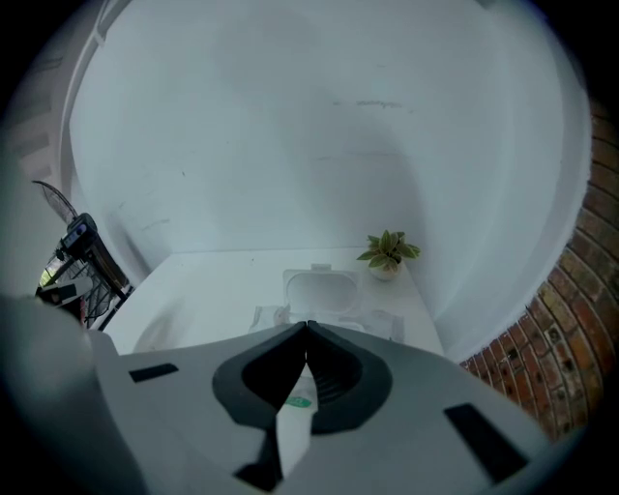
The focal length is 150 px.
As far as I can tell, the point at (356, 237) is 33 cm from the camera.
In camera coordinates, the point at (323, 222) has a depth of 32 cm.
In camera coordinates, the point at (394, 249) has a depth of 22 cm.
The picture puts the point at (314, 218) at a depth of 32 cm.
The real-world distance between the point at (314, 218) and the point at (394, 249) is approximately 17 cm.
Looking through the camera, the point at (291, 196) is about 30 cm away.
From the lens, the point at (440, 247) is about 30 cm away.
